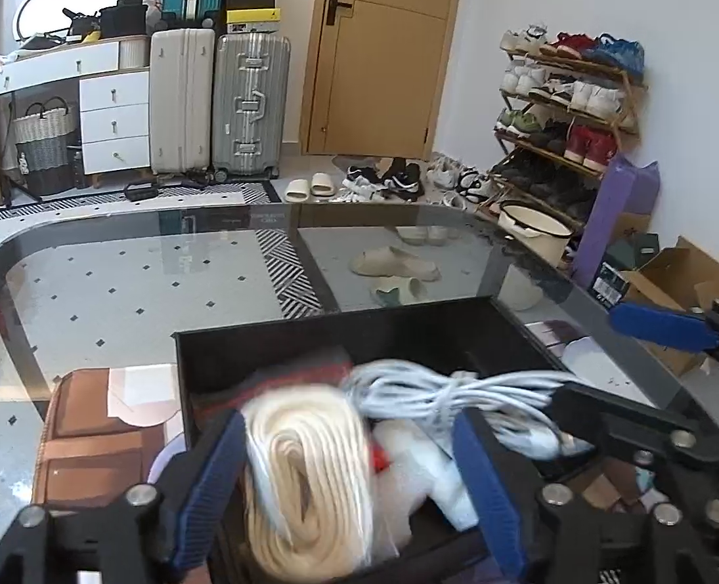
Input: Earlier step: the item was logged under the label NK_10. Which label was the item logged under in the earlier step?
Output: The item was logged under the label NK_10.
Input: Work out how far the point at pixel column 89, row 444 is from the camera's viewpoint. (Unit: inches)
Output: around 6.9 inches
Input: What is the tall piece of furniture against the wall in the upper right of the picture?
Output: It is a rack with several shelves of shoes.
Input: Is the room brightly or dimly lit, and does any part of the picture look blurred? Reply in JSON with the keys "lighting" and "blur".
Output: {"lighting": "bright", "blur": "some blur in the foreground, around the gripper and the cream-coloured coil"}
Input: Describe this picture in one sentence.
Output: Gripper fingers with blue pads reach over an open black box holding a cream-coloured coil and a bundled white cable on a glass table, with suitcases, a door and a shoe rack in the room behind.
